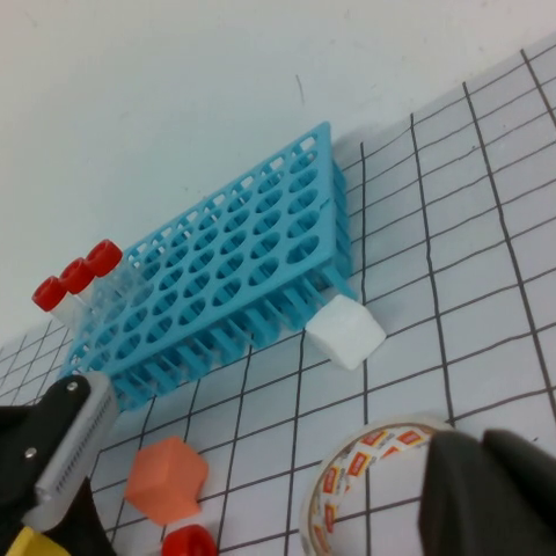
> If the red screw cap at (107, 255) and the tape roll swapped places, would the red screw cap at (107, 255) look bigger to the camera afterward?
yes
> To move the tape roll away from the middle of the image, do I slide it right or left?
right
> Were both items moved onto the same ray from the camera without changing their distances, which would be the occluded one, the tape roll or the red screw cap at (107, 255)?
the red screw cap
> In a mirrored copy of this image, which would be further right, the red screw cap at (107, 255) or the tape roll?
the red screw cap
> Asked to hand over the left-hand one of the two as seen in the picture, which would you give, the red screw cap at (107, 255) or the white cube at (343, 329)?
the red screw cap
